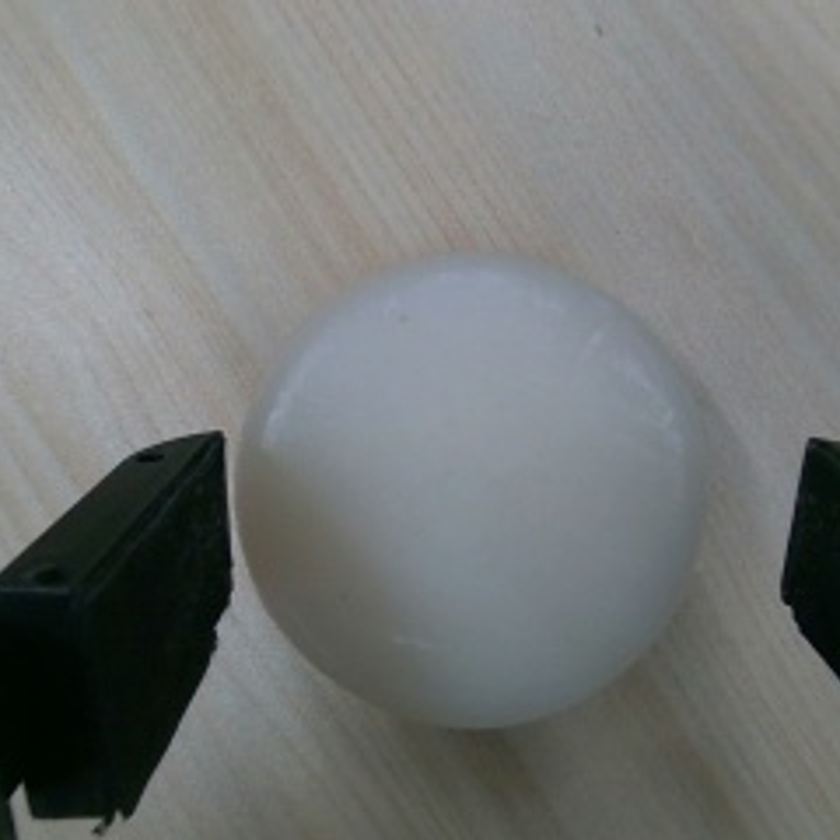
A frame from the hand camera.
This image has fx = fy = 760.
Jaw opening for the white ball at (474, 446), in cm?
6.1 cm
